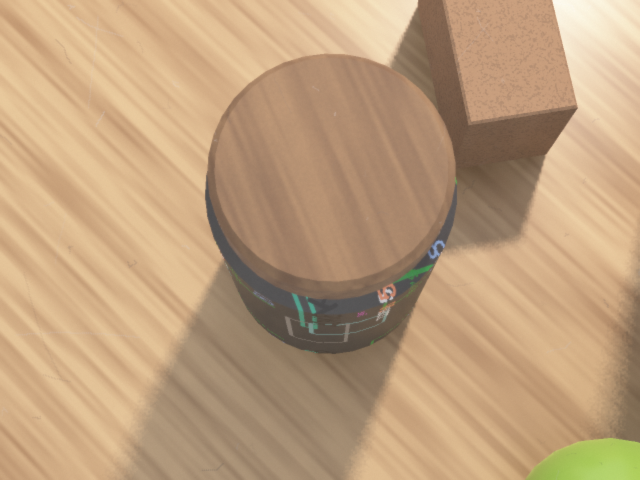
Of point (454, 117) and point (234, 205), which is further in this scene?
point (454, 117)

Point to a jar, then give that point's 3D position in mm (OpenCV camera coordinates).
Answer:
(330,199), at (3, -10, 242)

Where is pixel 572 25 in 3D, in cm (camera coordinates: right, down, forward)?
(9.1, -7.8, 36.8)

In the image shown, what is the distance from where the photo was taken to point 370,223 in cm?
24.1

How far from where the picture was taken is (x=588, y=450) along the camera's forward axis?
294 millimetres

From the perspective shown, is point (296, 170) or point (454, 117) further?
point (454, 117)

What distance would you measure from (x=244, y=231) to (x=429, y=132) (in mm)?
51

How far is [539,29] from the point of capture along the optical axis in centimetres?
31.7

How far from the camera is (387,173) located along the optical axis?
0.24 m

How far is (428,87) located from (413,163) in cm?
12.5

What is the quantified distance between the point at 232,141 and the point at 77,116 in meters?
0.13

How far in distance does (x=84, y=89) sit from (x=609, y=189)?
189 mm

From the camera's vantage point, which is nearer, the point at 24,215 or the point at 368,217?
the point at 368,217

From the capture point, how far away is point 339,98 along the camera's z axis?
0.25 meters

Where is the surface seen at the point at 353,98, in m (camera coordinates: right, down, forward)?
(0.008, -0.035, 0.248)

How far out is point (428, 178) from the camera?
0.799ft

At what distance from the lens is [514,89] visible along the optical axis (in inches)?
12.28

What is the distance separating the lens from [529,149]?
34.6 centimetres
